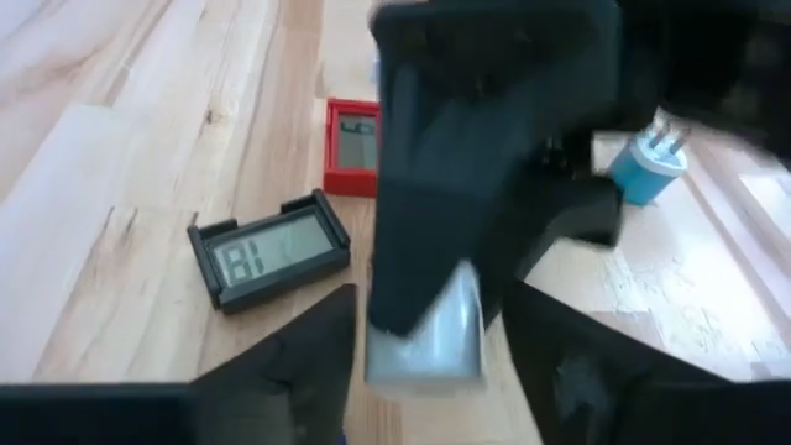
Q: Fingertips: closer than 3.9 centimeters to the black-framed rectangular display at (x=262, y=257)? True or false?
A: false
